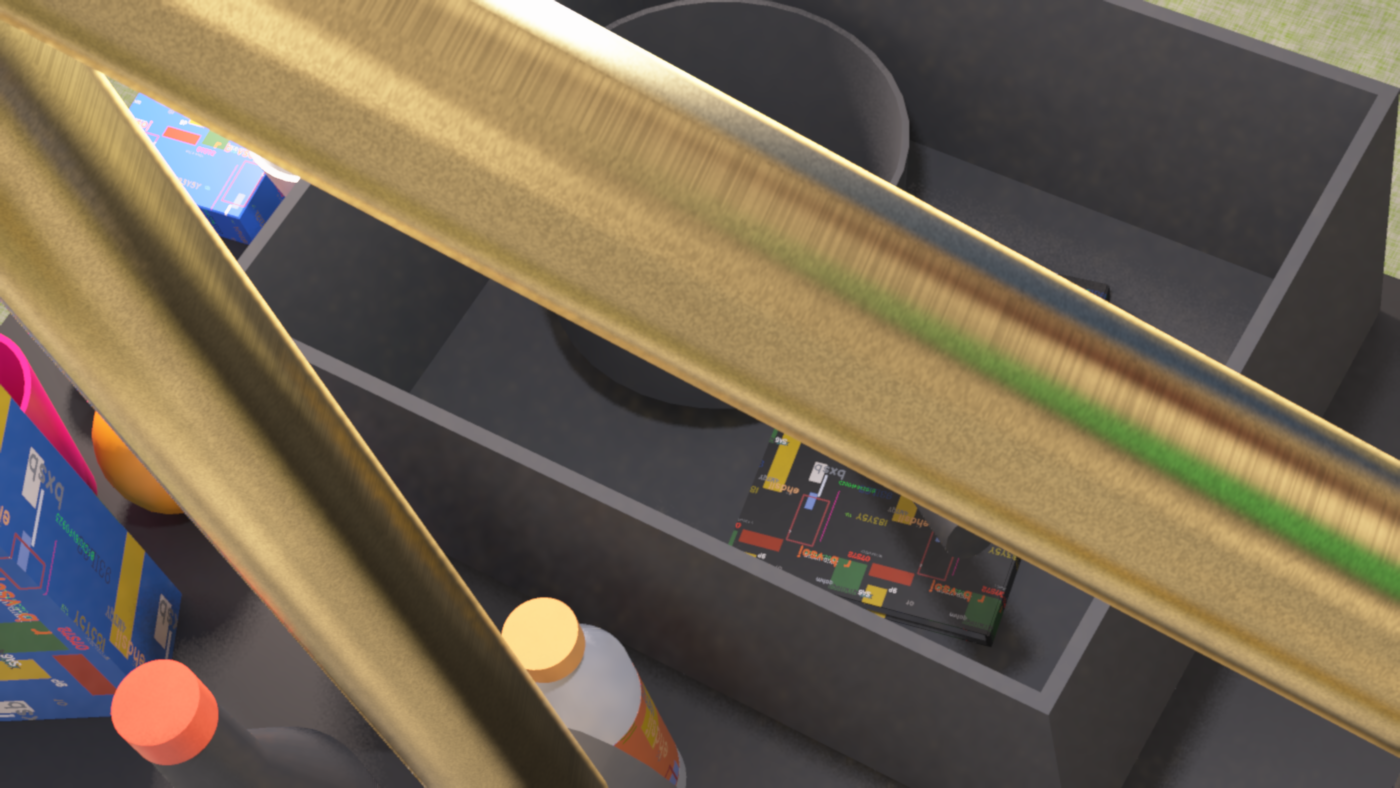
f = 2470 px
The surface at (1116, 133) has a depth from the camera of 111 centimetres.
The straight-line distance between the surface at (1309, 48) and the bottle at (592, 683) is 158 centimetres.
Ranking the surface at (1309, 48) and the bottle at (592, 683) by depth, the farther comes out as the surface at (1309, 48).
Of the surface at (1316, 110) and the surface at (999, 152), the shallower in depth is the surface at (1316, 110).
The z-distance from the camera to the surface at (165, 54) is 41 centimetres.
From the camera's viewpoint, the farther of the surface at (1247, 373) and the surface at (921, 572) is the surface at (921, 572).
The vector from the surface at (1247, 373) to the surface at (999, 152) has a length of 27 centimetres.
